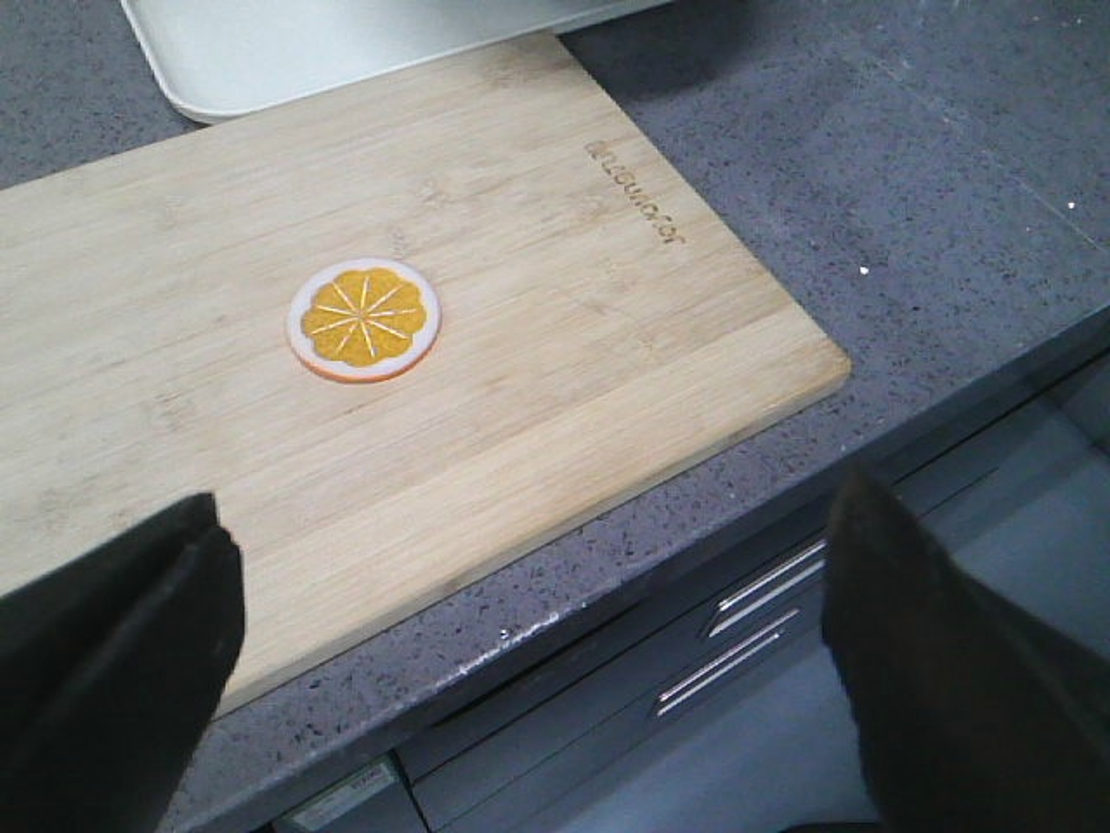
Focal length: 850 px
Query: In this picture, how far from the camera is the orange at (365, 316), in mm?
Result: 326 mm
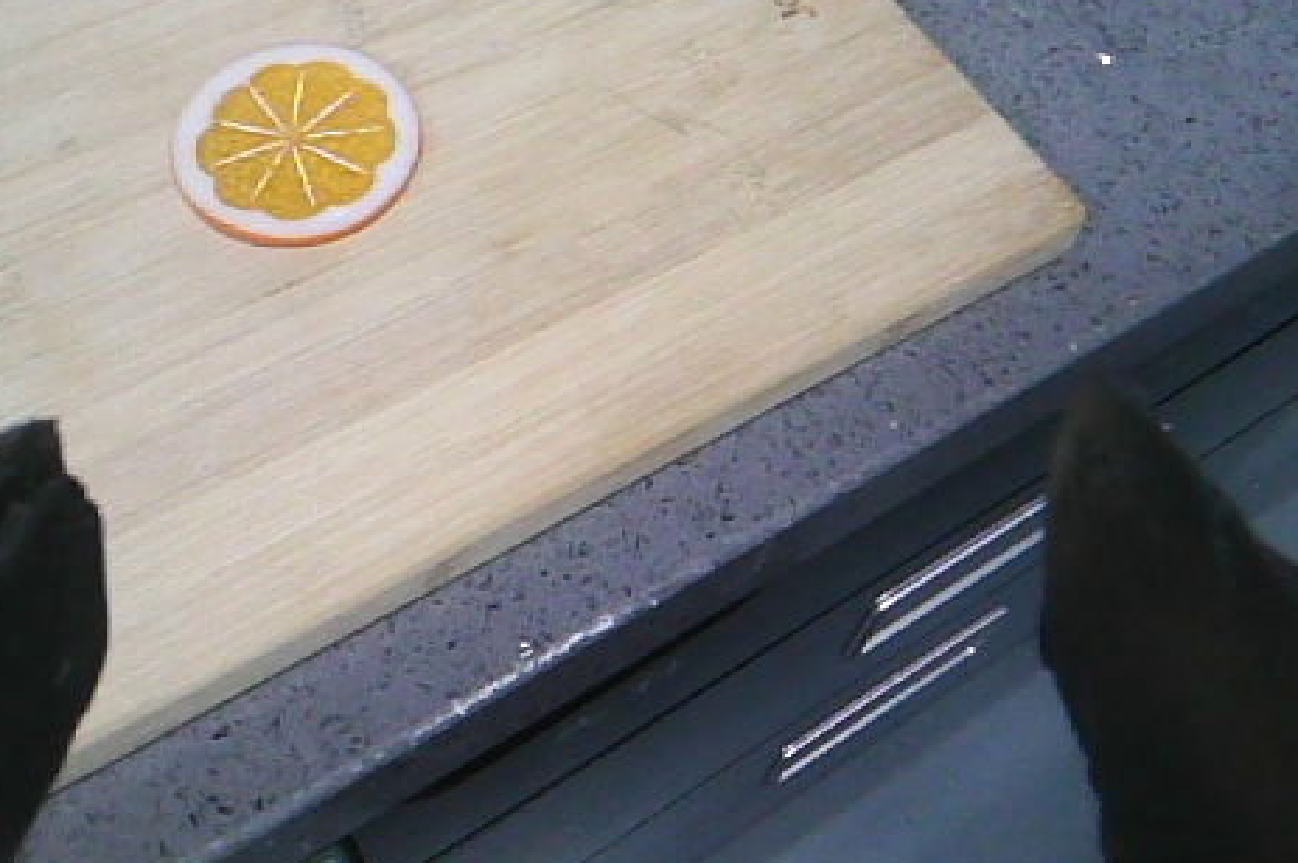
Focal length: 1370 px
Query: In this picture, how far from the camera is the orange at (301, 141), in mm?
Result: 326 mm
